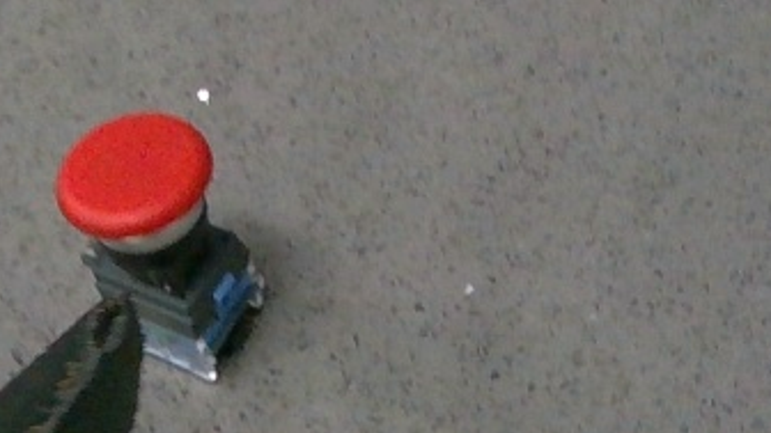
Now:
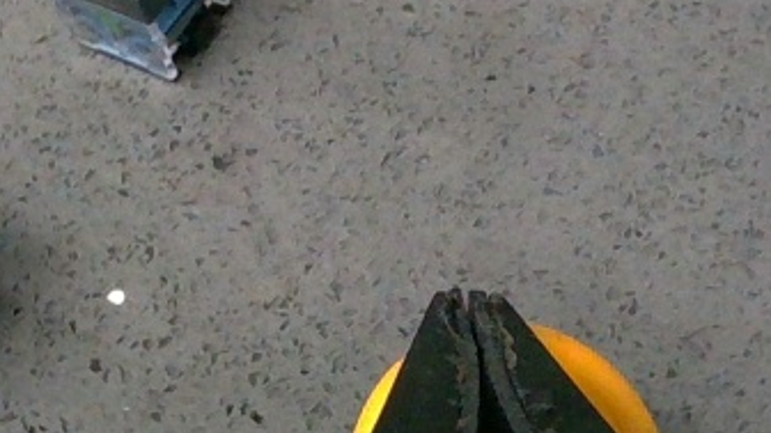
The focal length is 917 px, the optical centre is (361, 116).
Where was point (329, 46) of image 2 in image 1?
[350, 346]
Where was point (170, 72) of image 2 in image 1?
[211, 374]
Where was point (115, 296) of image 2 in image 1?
out of view
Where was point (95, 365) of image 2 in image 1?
out of view
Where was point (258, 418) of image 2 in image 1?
out of view
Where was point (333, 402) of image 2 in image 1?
out of view
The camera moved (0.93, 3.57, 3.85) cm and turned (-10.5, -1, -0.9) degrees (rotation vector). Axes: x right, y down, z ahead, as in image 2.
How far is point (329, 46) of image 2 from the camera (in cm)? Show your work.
Match in image 1: (350, 346)
Lens distortion: small
Without the rotation = (350, 346) rotated by (10.5, 1, 0.9) degrees = (364, 173)
Parallax in y = 173 - 46 = 127 px
Pixels from centre = 173 - 116 = 57 px
Depth = (focal length · move down - pixels from centre · move ahead) / parallax = (917 · 3.57 - 57 · 3.85) / 127 = (3273.69 - 219.45) / 127 = 3054.24 / 127 = 24.0 cm
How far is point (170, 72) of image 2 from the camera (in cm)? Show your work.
Match in image 1: (211, 374)
Lens distortion: small
Without the rotation = (211, 374) rotated by (10.5, 1, 0.9) degrees = (230, 197)
Parallax in y = 197 - 72 = 125 px
Pixels from centre = 197 - 116 = 81 px
Depth = (focal length · move down - pixels from centre · move ahead) / parallax = (917 · 3.57 - 81 · 3.85) / 125 = (3273.69 - 311.85) / 125 = 2961.84 / 125 = 23.7 cm
